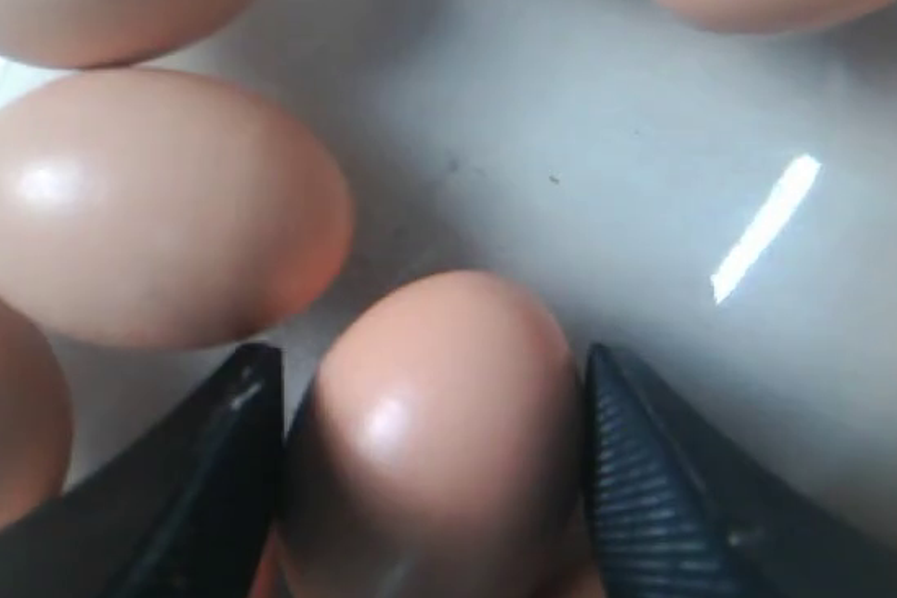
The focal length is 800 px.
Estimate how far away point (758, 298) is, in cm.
13.8
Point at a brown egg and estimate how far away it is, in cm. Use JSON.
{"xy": [432, 451], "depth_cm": 10.0}
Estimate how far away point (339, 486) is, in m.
0.102
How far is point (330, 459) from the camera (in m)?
0.103
